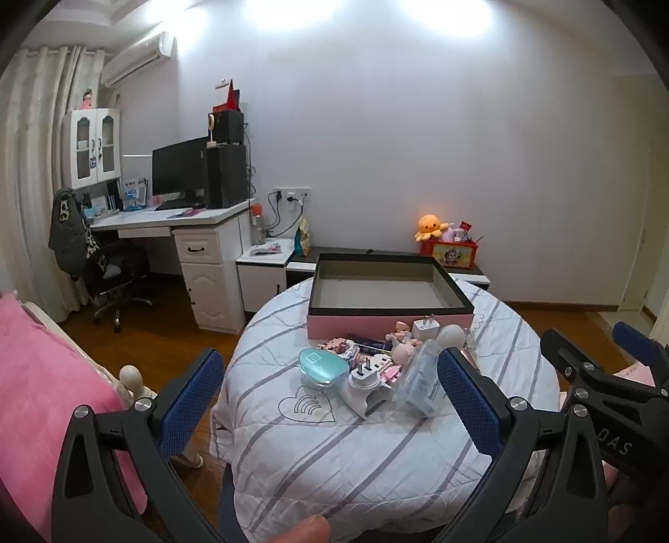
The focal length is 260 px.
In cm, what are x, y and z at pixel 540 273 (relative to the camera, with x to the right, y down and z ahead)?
(169.7, -1.5, 154.4)

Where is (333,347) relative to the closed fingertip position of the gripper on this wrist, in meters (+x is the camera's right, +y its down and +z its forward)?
(0.008, 0.069, 0.229)

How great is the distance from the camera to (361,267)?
0.604 metres

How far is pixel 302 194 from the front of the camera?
1.604 meters

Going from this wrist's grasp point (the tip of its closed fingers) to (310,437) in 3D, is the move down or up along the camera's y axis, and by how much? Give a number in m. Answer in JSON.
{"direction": "down", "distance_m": 0.146}

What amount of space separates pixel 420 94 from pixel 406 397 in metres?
1.651

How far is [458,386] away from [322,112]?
1.657 m

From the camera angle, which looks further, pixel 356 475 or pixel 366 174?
pixel 366 174

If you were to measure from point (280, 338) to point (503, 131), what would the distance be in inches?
71.18

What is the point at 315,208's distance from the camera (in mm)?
1630

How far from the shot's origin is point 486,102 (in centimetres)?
114.9

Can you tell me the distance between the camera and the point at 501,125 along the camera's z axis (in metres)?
1.192

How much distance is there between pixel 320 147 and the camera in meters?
1.463

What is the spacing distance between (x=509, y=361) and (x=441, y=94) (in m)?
1.587

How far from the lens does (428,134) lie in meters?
1.328

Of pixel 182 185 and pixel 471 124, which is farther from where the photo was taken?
pixel 182 185

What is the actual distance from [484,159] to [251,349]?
170.7 centimetres

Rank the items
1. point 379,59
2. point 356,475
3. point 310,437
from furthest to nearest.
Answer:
1. point 379,59
2. point 310,437
3. point 356,475

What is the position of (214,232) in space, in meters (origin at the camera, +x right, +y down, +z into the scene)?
(-0.573, -0.218, 1.204)

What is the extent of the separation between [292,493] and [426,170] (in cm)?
164.6

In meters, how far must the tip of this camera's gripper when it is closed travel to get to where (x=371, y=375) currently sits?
0.173

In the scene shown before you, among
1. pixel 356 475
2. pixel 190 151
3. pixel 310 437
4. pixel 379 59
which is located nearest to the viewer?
pixel 356 475

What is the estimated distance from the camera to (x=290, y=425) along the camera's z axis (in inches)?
10.29

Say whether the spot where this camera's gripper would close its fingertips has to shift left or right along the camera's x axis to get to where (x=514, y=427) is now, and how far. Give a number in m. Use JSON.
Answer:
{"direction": "right", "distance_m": 0.058}

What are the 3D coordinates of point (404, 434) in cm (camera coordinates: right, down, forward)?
(8.7, 18.2, 24.5)

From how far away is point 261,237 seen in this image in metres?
1.637
